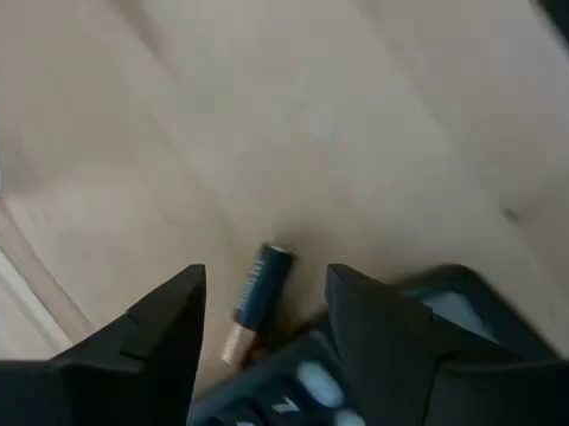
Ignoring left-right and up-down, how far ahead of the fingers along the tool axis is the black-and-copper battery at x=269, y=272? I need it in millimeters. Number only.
44
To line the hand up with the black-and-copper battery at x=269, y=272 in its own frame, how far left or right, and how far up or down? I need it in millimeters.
right by 3; down by 21
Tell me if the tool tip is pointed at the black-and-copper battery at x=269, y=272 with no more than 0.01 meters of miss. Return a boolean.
false
